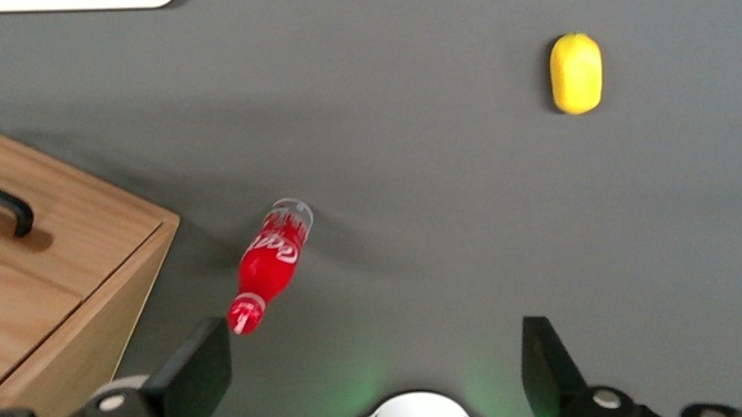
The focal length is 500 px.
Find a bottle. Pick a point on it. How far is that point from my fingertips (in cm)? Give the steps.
Where the fingertips would meet: pixel (370, 326), depth ≈ 15.5 cm
Bottle: pixel (271, 258), depth ≈ 47.5 cm
Forward = object depth - fingertip depth = 47.5 - 15.5 = 32.0 cm
Right of the fingertips ≈ -11.5 cm
Down from the fingertips ≈ 4.4 cm
Straight-line distance = sqrt(forward^2 + right^2 + down^2) = sqrt(32.0^2 + (-11.5)^2 + 4.4^2) = 34.3 cm
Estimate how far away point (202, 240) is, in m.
0.600
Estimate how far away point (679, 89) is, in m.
0.530
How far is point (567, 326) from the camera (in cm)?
64.6
